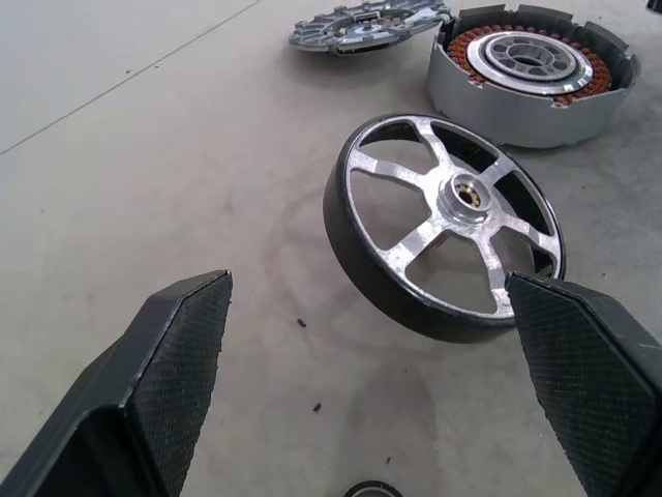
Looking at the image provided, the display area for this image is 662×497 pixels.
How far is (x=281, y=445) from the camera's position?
11.3 centimetres

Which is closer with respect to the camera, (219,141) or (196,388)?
(196,388)

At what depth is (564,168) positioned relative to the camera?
185 mm

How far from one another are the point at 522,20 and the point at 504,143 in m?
0.09

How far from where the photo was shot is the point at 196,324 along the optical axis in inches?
3.09

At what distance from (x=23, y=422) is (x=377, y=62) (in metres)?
0.23

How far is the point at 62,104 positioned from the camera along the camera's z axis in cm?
19.6

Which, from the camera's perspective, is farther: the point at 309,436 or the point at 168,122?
the point at 168,122

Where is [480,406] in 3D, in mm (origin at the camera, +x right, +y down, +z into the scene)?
(44, 45, 120)

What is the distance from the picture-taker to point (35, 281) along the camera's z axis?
0.454 feet

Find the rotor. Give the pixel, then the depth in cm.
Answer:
(444, 224), 12.2 cm

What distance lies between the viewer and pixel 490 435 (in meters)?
0.12

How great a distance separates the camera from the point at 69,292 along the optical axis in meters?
0.14

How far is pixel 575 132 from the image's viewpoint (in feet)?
0.59

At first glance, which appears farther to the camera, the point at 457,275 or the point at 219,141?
the point at 219,141

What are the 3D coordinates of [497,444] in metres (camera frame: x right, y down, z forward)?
(0.046, 0.053, 0.113)

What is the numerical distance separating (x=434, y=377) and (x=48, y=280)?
132mm

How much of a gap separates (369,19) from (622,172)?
0.545 feet
